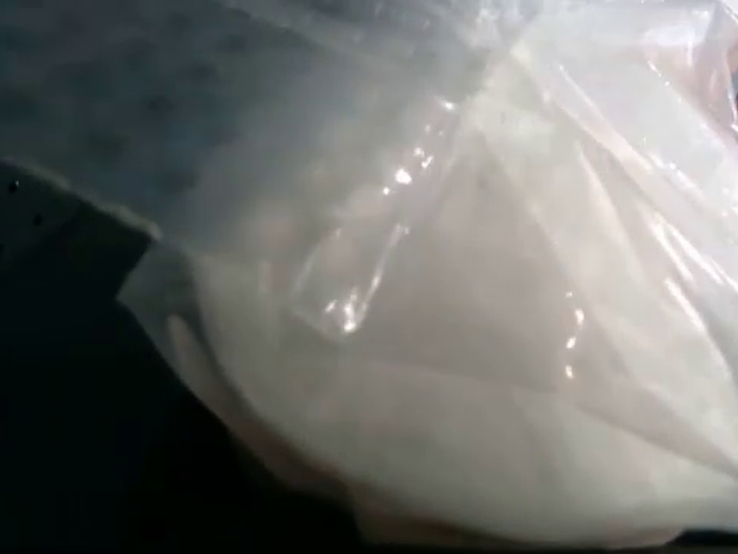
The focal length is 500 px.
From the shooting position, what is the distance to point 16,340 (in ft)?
0.877

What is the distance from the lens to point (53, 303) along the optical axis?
28.0 centimetres

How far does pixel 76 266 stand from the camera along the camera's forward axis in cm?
29.3

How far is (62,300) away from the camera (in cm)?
28.1

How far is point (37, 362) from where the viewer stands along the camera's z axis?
10.33 inches

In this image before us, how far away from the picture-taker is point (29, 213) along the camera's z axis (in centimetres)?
29.0

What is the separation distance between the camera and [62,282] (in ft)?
0.942

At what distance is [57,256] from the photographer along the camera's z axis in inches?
11.64

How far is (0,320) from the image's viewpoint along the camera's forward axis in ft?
0.893
